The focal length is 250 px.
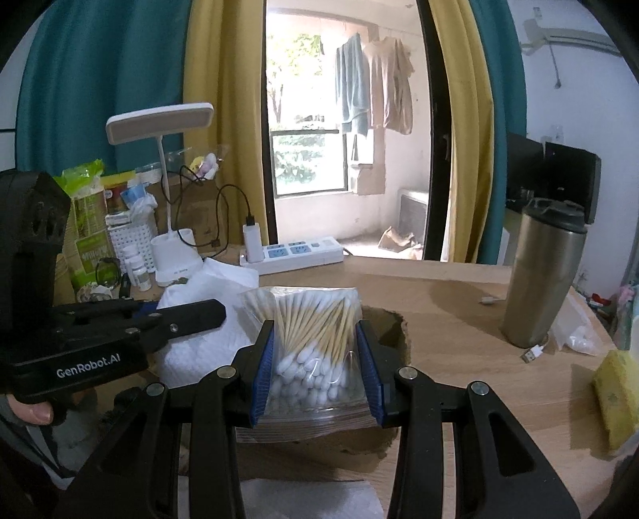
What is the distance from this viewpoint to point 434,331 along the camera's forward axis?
0.27 meters

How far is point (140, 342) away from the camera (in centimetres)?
8.6

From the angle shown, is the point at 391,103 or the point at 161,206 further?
the point at 391,103

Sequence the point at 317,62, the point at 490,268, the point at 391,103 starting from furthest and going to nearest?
1. the point at 317,62
2. the point at 391,103
3. the point at 490,268

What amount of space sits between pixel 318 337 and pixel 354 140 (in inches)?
97.84

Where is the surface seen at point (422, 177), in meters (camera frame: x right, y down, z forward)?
(1.133, -0.894, 2.344)

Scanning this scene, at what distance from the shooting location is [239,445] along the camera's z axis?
15.3 cm

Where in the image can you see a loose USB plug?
[533, 353]

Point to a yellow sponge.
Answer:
(615,399)

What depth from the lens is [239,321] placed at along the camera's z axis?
0.15m

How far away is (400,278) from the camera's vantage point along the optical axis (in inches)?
15.35

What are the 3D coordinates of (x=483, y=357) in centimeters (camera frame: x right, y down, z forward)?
(18.6, 10.6, 21.2)

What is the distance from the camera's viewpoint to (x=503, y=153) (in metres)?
0.70

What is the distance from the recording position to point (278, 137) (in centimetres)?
209.6

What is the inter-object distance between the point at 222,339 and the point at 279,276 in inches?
11.06

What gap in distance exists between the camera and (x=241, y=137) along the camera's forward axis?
518 millimetres

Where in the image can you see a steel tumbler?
(539, 276)

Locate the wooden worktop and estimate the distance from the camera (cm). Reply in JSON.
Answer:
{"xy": [459, 319], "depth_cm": 27.5}

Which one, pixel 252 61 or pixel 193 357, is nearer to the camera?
pixel 193 357

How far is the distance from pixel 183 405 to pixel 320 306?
86 millimetres

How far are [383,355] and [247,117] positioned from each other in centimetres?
58.9
